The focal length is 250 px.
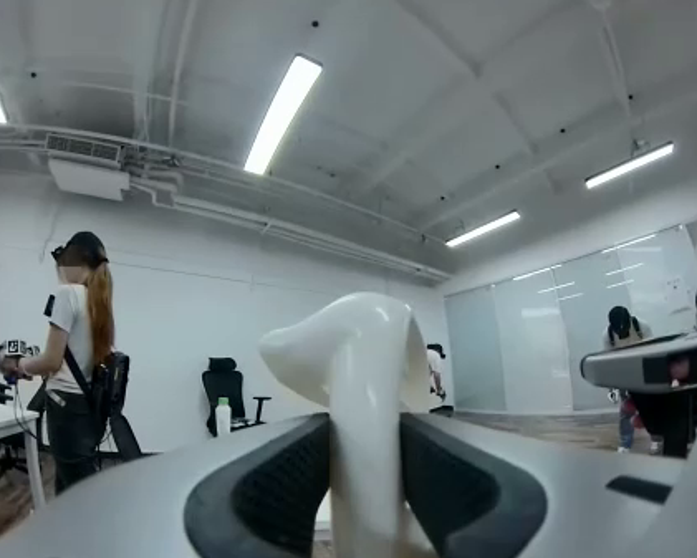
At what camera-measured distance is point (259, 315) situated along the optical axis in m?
3.07

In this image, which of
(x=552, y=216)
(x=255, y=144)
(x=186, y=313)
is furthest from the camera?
(x=552, y=216)

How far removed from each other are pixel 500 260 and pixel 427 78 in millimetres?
3346

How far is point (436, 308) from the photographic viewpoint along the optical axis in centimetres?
505.4

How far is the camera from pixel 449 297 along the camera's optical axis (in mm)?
4982

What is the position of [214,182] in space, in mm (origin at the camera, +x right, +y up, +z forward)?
(-1709, 1238, 2910)

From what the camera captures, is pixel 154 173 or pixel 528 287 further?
pixel 528 287

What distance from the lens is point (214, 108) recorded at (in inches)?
87.66

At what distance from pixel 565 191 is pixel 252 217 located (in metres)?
4.91

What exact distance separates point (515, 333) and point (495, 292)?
2.780ft

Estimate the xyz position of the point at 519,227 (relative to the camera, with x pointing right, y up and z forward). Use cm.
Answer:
(311.0, 98.6, 398.9)

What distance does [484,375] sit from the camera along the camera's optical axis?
13.056 ft

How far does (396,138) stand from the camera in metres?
2.98

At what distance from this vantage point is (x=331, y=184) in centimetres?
383.0

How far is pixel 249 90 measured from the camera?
6.893ft

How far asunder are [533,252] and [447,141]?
2423 millimetres

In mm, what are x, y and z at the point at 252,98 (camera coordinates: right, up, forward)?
(-989, 1853, 2193)

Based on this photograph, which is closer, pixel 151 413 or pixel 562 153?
pixel 151 413

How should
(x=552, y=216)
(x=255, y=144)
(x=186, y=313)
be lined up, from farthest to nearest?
(x=552, y=216)
(x=186, y=313)
(x=255, y=144)

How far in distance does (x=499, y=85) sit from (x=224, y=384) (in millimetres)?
4529

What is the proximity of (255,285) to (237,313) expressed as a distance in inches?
17.61

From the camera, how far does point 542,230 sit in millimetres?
3622
